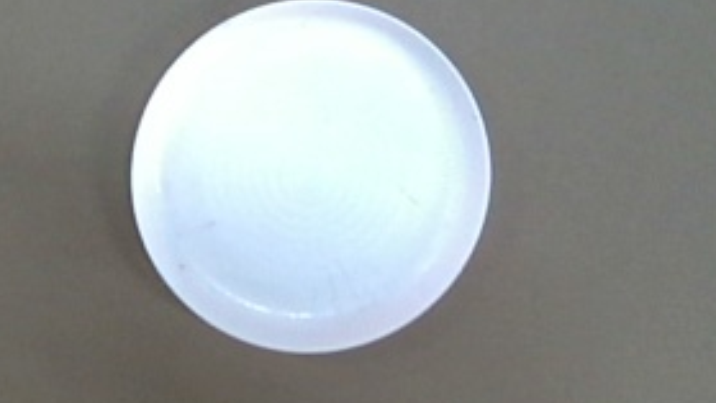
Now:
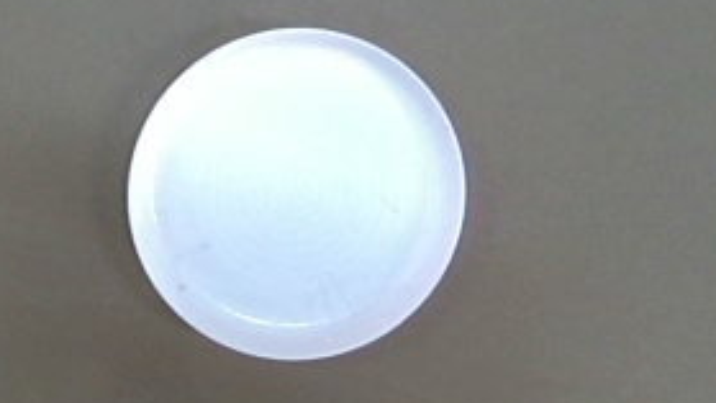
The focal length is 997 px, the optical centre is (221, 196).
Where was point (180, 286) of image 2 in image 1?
[181, 265]
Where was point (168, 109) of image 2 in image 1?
[181, 75]
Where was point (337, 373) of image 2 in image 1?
[341, 368]
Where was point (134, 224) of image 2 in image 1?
[137, 196]
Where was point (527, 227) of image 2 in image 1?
[553, 229]
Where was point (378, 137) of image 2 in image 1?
[402, 122]
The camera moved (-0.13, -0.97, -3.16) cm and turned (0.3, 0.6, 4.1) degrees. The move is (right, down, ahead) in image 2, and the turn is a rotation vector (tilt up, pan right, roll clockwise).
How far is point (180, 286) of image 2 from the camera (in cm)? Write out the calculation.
Same point in image 1: (181, 265)
Lens distortion: small
Corrected for the turn = (181, 265) rotated by (-0.3, -0.6, -4.1) degrees = (176, 273)
Shift in y = 273 - 286 = -13 px
Pixels from centre = 273 - 196 = 77 px
Depth = (focal length · move down - pixels from centre · move ahead) / shift = (997 · (-0.97) - 77 · (-3.16)) / (-13) = (-967.09 - (-243.32)) / (-13) = -723.77 / (-13) = 55.7 cm
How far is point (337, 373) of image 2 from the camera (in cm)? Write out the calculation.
Same point in image 1: (341, 368)
Lens distortion: small
Corrected for the turn = (341, 368) rotated by (-0.3, -0.6, -4.1) degrees = (343, 365)
Shift in y = 365 - 373 = -8 px, too small to triangulate
Estimated depth ≈ 58.2 cm
